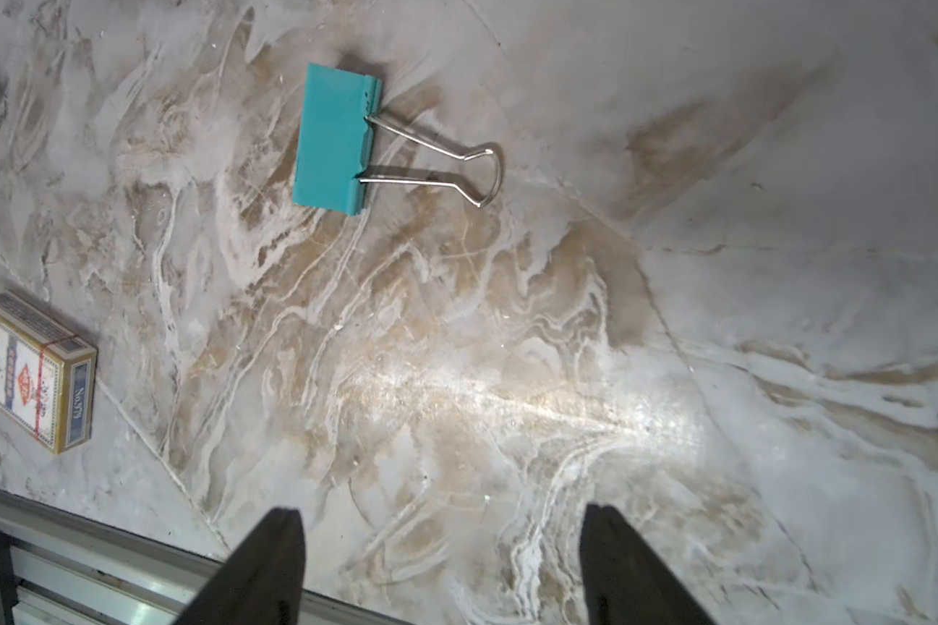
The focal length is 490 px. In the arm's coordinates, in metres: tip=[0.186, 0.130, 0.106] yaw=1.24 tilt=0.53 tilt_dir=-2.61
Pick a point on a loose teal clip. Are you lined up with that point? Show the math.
Loose teal clip: pixel (335, 147)
Going straight down, the gripper lands at: (551, 371)
Error right in the image ≈ -0.082 m
Error up in the image ≈ 0.076 m
Image right, in the arm's axes = (cos(yaw), sin(yaw)) = (cos(1.24), sin(1.24)) = (0.325, 0.946)
Image up, in the arm's axes = (-sin(yaw), cos(yaw)) = (-0.946, 0.325)
Move = error right × image right + error up × image up = -0.082 × (0.325, 0.946) + 0.076 × (-0.946, 0.325) = (-0.099, -0.053) m
Goal = tip + move = (0.186, 0.130) + (-0.099, -0.053) = (0.087, 0.077) m
Length of the move = √((-0.099)² + (-0.053)²) = 0.112 m
Lined up (within 0.02 m)? 0.112 ≥ 0.02, so no
